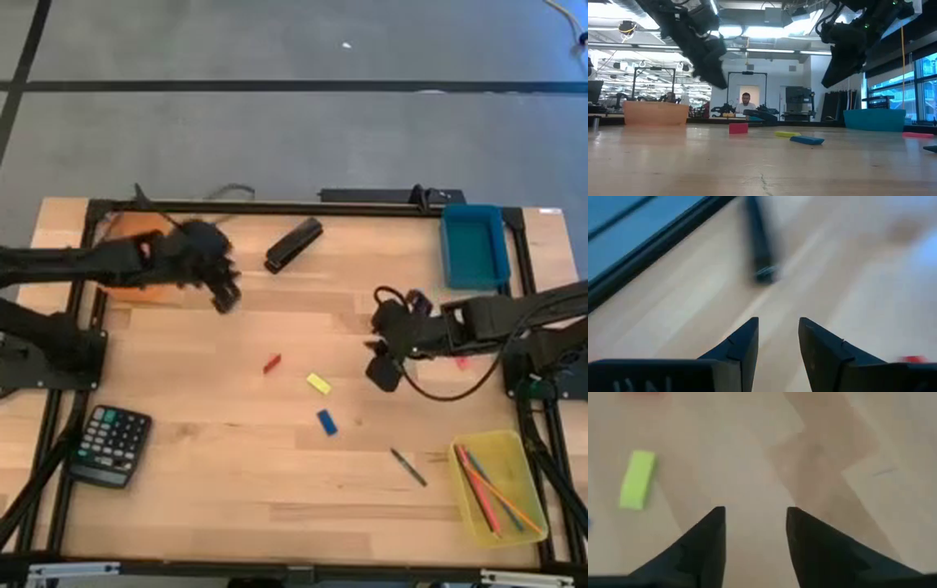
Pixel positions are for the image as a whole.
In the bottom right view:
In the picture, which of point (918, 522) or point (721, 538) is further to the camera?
point (918, 522)

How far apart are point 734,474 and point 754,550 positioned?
6.5cm

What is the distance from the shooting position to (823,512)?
22.1 centimetres

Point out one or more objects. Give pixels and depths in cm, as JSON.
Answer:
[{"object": "yellow eraser", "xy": [637, 479], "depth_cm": 21.2}]

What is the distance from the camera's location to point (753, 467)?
227 millimetres

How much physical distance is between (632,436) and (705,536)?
192 millimetres

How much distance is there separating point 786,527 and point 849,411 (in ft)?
0.406

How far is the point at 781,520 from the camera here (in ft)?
0.713

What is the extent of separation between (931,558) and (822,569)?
181 millimetres

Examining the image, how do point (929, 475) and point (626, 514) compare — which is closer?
point (626, 514)

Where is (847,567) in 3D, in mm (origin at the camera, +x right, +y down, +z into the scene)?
(20, 18, 66)

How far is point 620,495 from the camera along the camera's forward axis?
20.9 cm

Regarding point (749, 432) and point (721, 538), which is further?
point (749, 432)

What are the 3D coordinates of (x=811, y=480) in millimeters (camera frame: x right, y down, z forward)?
(41, -8, 227)

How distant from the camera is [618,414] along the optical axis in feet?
0.757

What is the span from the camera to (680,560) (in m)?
0.063

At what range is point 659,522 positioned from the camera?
210 mm

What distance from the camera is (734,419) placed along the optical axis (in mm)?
237
